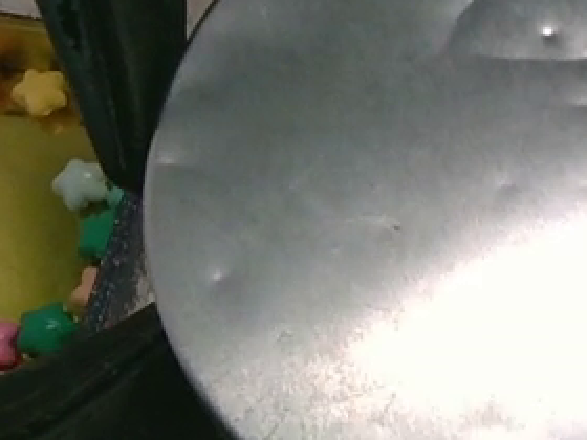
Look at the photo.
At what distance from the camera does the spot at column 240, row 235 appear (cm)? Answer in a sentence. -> The spot at column 240, row 235 has a depth from the camera of 10cm.
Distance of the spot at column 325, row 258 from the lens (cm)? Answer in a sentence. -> The camera is separated from the spot at column 325, row 258 by 9cm.
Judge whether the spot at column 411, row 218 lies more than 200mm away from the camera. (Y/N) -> N
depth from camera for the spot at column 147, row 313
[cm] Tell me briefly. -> The depth of the spot at column 147, row 313 is 12cm.
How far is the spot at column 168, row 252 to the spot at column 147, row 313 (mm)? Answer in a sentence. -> The real-world distance between the spot at column 168, row 252 and the spot at column 147, row 313 is approximately 27mm.
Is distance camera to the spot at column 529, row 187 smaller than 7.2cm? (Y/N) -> N
